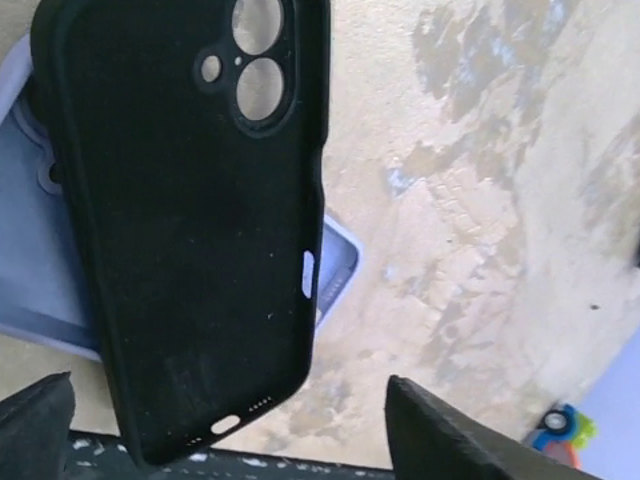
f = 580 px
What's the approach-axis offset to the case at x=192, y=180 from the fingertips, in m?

0.044 meters ahead.

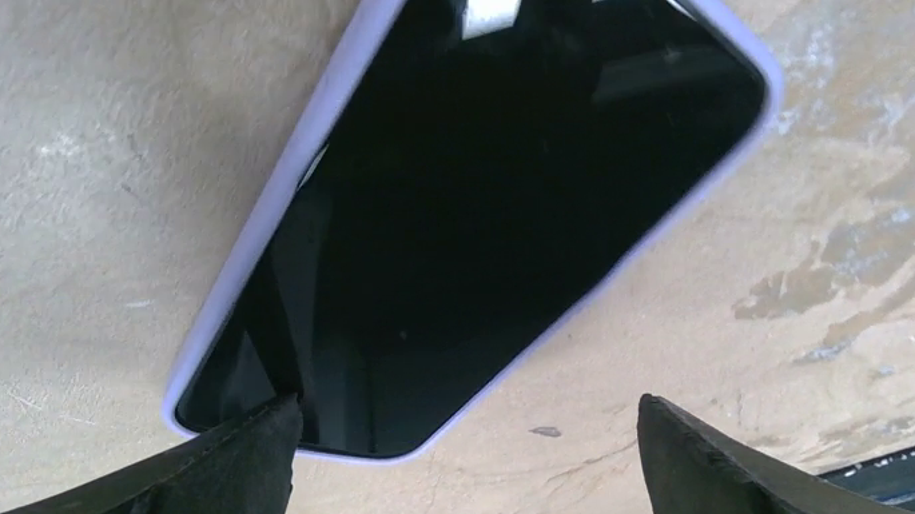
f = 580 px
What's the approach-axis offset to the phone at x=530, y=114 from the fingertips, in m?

0.019 meters ahead.

